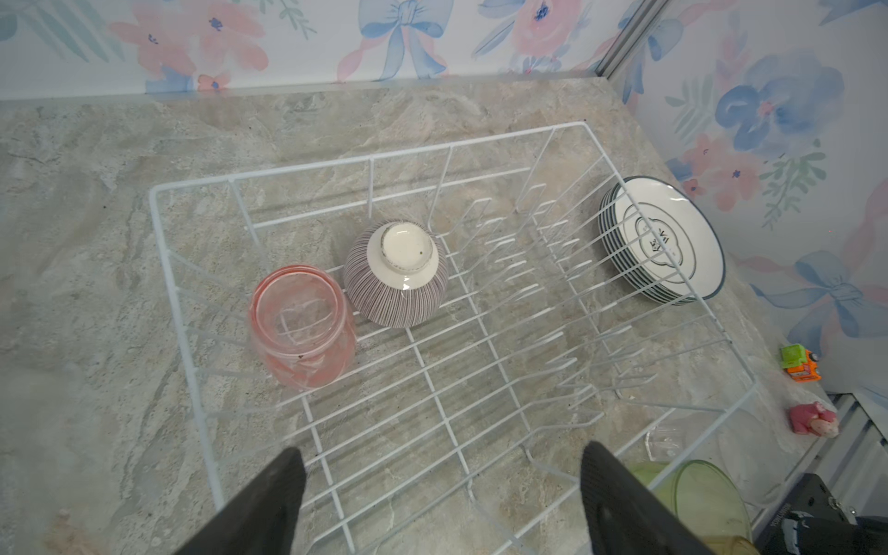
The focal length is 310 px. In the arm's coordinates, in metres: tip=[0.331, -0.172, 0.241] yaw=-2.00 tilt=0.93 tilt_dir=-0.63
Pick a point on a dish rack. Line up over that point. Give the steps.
Dish rack: at (445, 434)
Spot straight below the gripper: (371, 448)
Offset right in the picture ≈ 0.073 m
Offset up in the picture ≈ 0.010 m
Picture right, in the arm's axes = (cos(yaw), sin(yaw)) = (cos(-2.00), sin(-2.00)) = (-0.416, -0.909)
Picture up, in the arm's axes = (-sin(yaw), cos(yaw)) = (0.909, -0.416)
Move = offset right × picture right + offset up × picture up = 0.073 × (-0.416, -0.909) + 0.010 × (0.909, -0.416) = (-0.021, -0.071) m
Target = tip + move = (0.331, -0.172) + (-0.021, -0.071) = (0.310, -0.243) m
Length of the move = √((-0.021)² + (-0.071)²) = 0.074 m
Lined up before moving (within 0.02 m)? 0.074 ≥ 0.02, so no
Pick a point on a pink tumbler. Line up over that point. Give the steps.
Pink tumbler: at (288, 343)
Spot straight below the gripper: (371, 448)
Offset right in the picture ≈ -0.068 m
Offset up in the picture ≈ 0.060 m
Picture right, in the arm's axes = (cos(yaw), sin(yaw)) = (cos(-2.00), sin(-2.00)) = (-0.416, -0.909)
Picture up, in the arm's axes = (-sin(yaw), cos(yaw)) = (0.909, -0.416)
Move = offset right × picture right + offset up × picture up = -0.068 × (-0.416, -0.909) + 0.060 × (0.909, -0.416) = (0.083, 0.037) m
Target = tip + move = (0.331, -0.172) + (0.083, 0.037) = (0.414, -0.135) m
Length of the move = √(0.083² + 0.037²) = 0.091 m
Lined up before moving (within 0.02 m)? 0.091 ≥ 0.02, so no
